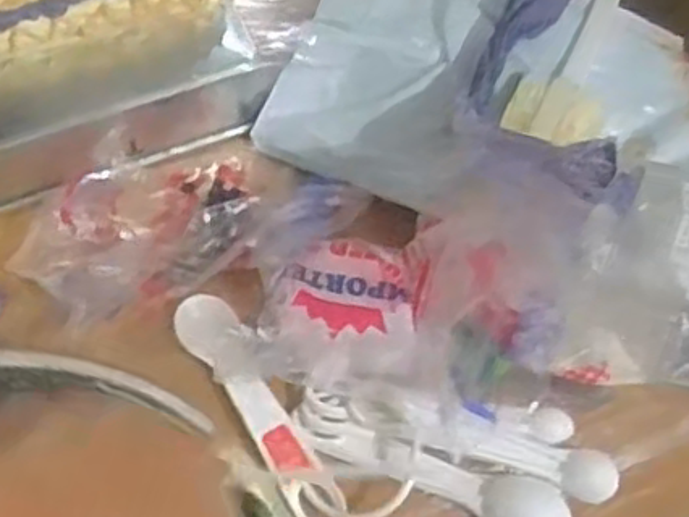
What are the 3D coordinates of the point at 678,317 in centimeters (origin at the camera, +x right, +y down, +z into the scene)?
(15.3, 2.7, 45.0)

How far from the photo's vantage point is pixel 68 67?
0.55 m

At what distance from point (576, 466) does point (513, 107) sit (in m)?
0.18

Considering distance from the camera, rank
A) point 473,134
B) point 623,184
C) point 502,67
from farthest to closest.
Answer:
point 502,67, point 473,134, point 623,184

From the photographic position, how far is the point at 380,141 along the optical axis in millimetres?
538

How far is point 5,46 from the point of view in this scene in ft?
1.73

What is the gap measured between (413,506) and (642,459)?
0.12 meters

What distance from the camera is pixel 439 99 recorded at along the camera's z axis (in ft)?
1.73

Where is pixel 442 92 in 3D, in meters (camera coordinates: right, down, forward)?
(0.052, -0.089, 0.529)

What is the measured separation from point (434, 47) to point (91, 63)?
0.614 ft

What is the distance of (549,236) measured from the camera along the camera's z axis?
1.427 ft

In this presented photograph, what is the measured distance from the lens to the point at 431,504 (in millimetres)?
473

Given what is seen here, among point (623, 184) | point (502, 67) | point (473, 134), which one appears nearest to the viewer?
point (623, 184)

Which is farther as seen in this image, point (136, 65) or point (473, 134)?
point (136, 65)

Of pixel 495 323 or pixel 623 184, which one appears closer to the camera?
pixel 623 184

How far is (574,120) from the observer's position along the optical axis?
51.1cm

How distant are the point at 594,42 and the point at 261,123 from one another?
0.20 meters

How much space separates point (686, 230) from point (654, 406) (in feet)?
0.35

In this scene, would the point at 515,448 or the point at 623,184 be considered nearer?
the point at 623,184

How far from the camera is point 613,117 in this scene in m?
0.54

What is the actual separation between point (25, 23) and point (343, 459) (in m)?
0.28

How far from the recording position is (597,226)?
39.5 cm

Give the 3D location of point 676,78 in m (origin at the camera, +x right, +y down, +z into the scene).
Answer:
(0.185, -0.100, 0.543)
